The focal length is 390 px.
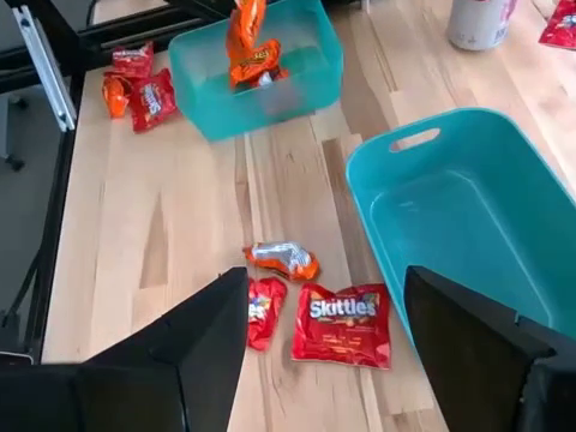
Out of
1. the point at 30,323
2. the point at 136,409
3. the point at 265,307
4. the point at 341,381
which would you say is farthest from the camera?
the point at 30,323

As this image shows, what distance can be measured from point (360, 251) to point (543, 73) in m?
0.291

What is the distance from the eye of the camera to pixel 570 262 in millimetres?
286

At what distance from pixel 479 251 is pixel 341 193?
5.60 inches

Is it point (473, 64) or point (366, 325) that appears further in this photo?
point (473, 64)

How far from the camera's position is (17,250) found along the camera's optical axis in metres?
1.535

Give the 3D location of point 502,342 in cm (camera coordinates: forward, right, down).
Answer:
(6.3, 3.6, 2.1)

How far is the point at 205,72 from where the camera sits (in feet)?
1.669

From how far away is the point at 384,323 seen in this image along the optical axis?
0.332 meters

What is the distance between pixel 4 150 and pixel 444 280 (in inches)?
81.23

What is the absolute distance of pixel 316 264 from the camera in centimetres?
36.9

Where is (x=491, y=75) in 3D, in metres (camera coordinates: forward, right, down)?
(0.435, 0.232, -0.160)

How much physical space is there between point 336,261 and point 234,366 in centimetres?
29.1

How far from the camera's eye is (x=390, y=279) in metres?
0.334

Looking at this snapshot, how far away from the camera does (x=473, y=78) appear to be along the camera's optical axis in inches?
17.23

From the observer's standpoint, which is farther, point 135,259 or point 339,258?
point 135,259

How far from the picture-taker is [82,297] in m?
0.410
